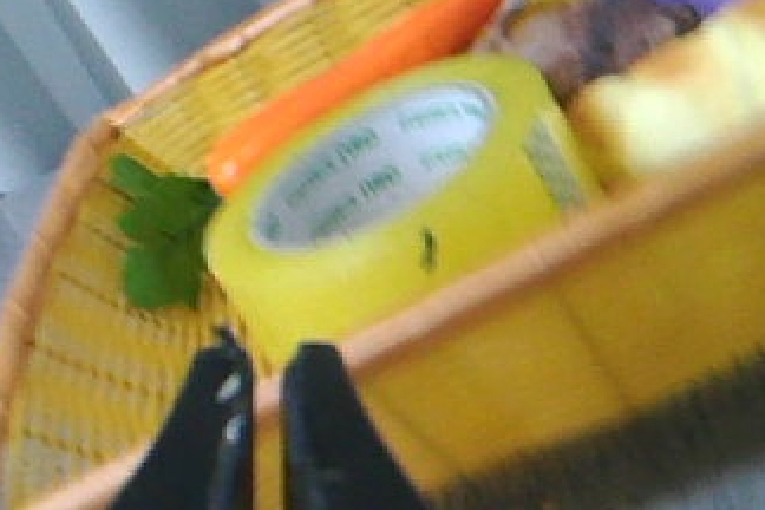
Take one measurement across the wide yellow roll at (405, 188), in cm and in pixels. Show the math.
Actual size: about 10.4 cm
Opposite edges: (222, 286), (558, 107)
Size in the image = sqrt((558 - 222)^2 + (286 - 107)^2) = 381 px
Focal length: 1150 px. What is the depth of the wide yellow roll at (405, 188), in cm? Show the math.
Depth = focal length * actual size / size in the image = 1150 * 10.4 / 381 = 31.4 cm
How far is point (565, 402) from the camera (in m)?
0.258
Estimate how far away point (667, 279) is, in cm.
23.0
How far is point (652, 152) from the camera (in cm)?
30.7
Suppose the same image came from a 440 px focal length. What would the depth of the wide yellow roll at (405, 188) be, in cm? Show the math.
Depth = focal length * actual size / size in the image = 440 * 10.4 / 381 = 12.0 cm
